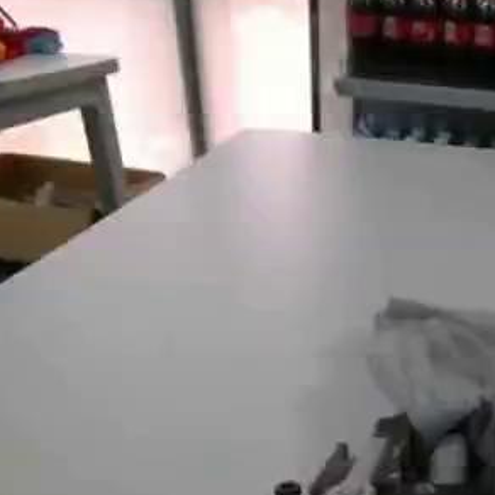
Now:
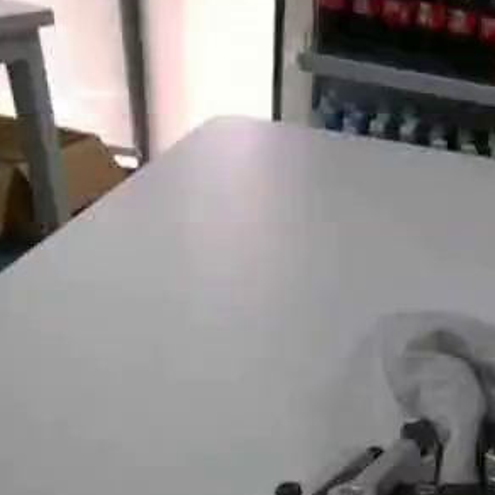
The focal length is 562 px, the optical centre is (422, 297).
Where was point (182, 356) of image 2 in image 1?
[203, 307]
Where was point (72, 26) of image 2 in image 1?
[135, 70]
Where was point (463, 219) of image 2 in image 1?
[463, 201]
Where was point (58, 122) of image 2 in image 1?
[125, 161]
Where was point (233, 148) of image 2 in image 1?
[261, 155]
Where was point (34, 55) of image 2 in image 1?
[103, 99]
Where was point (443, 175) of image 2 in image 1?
[450, 167]
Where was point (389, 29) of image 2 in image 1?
[417, 49]
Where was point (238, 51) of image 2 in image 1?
[284, 84]
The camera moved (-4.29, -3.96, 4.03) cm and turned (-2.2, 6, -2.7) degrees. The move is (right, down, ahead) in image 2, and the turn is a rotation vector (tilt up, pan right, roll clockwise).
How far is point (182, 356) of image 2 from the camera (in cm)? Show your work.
Same point in image 1: (203, 307)
Lens distortion: small
Corrected for the turn = (203, 307) rotated by (2.2, -6, 2.7) degrees = (132, 273)
Disparity in y = 273 - 356 = -83 px
Pixels from centre = 273 - 297 = -24 px
Depth = (focal length × move down - pixels from centre × move ahead) / disparity = (562 × (-3.96) - (-24) × 4.03) / (-83) = (-2225.52 - (-96.72)) / (-83) = -2128.8 / (-83) = 25.6 cm
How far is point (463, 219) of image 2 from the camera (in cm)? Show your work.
Same point in image 1: (463, 201)
Lens distortion: small
Corrected for the turn = (463, 201) rotated by (2.2, -6, 2.7) degrees = (409, 180)
Disparity in x = 409 - 463 = -54 px
Pixels from centre = 409 - 422 = -13 px
Depth = (focal length × move right - pixels from centre × move ahead) / disparity = (562 × (-4.29) - (-13) × 4.03) / (-54) = (-2410.98 - (-52.39)) / (-54) = -2358.59 / (-54) = 43.7 cm
